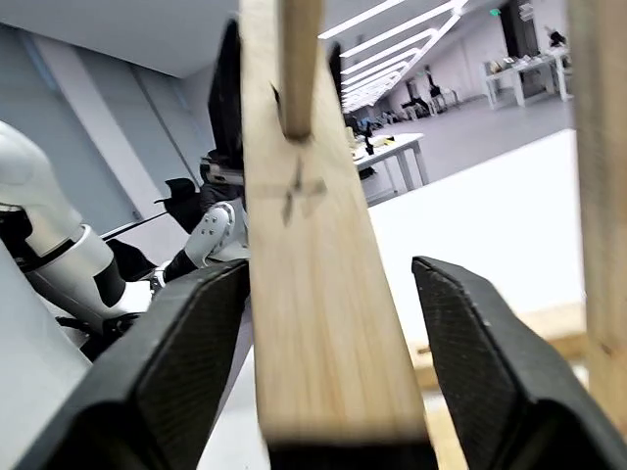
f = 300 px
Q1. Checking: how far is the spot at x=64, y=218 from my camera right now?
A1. Looks like 29.6 centimetres.

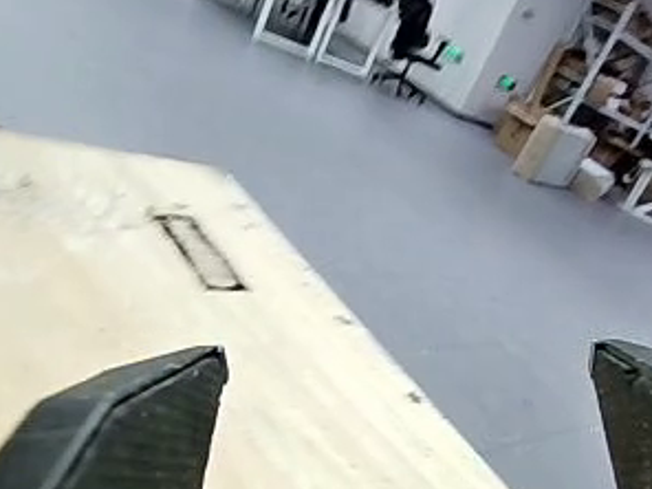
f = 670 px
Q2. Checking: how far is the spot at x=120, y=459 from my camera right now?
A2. Looks like 6.9 centimetres.

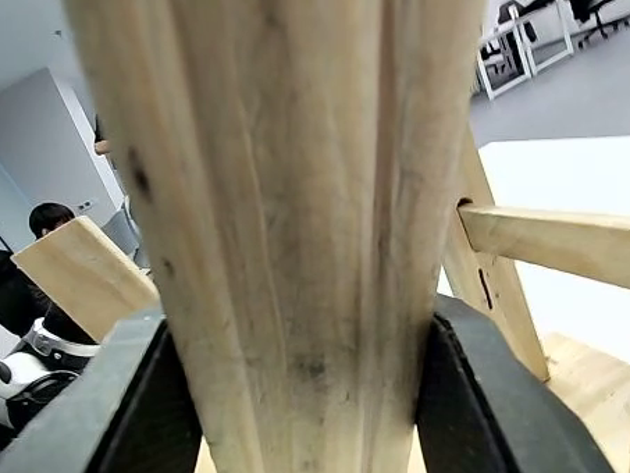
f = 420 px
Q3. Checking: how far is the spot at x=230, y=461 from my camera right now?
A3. Looks like 8.0 centimetres.

